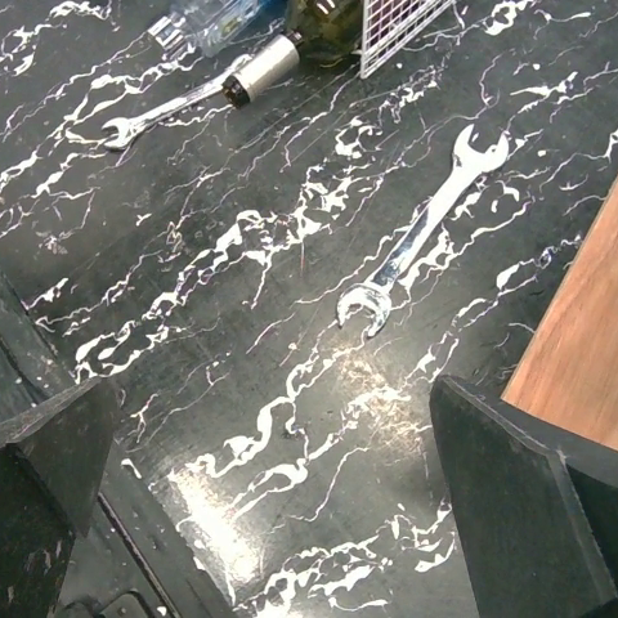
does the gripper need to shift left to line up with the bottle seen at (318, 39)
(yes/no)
No

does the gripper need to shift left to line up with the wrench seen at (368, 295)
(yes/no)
No

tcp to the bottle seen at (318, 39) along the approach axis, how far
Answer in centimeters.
Around 41.1 centimetres

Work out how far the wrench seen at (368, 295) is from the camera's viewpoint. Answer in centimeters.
Around 47.2 centimetres

